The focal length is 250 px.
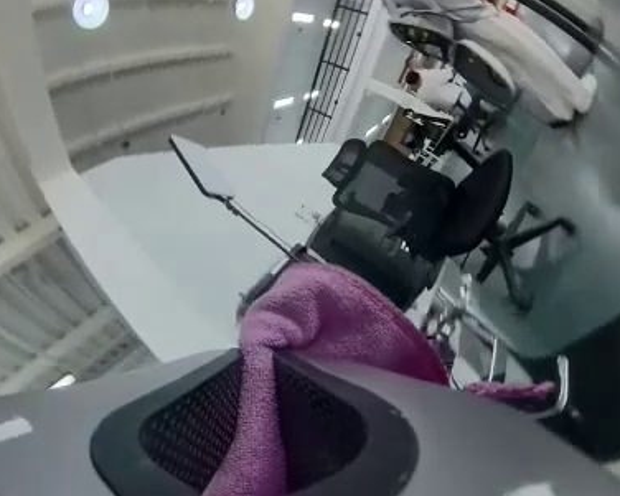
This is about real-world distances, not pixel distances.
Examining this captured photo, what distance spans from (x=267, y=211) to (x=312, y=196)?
562 mm

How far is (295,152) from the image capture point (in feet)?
11.316

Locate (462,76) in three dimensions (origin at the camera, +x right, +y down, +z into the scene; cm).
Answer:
(97.8, -100.5, 125.4)

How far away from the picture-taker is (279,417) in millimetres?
96

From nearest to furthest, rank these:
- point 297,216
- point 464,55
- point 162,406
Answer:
point 162,406 → point 464,55 → point 297,216

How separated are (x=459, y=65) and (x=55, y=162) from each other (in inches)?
97.89

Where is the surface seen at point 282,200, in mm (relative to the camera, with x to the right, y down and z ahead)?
(-259, -469, 2400)

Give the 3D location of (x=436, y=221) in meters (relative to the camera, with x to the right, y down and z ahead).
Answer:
(0.661, -0.129, 1.270)

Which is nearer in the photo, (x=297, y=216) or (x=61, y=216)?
(x=61, y=216)

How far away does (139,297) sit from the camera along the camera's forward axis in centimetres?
86.5

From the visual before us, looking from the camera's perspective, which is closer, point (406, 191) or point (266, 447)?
point (266, 447)

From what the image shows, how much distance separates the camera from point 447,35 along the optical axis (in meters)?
1.060

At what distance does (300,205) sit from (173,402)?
2.374 m

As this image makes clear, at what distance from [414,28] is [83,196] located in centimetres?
213.1

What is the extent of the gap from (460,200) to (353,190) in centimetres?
57.3

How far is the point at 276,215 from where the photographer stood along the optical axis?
2.188 m

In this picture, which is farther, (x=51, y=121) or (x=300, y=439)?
(x=51, y=121)

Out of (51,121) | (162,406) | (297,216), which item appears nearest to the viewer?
(162,406)

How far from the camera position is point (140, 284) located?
2.942ft

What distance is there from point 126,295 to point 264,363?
3.465 ft

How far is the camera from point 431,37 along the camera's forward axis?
1.133 m

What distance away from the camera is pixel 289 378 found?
0.298 ft

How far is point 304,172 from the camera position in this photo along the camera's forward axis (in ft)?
9.716
